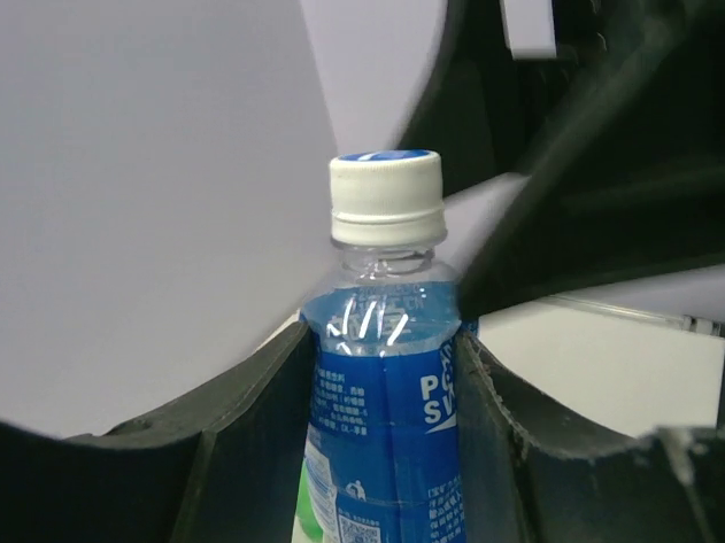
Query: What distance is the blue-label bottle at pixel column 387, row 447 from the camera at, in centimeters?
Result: 12.4 cm.
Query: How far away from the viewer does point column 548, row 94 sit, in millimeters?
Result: Close to 188 mm.
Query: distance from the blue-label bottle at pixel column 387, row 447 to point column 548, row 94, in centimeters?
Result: Somewhere around 14.6 cm.
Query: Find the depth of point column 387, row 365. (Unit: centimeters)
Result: Somewhere near 12.0 cm.
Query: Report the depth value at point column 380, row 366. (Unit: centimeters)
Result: Looks like 12.1 cm.
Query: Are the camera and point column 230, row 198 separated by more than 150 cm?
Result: No
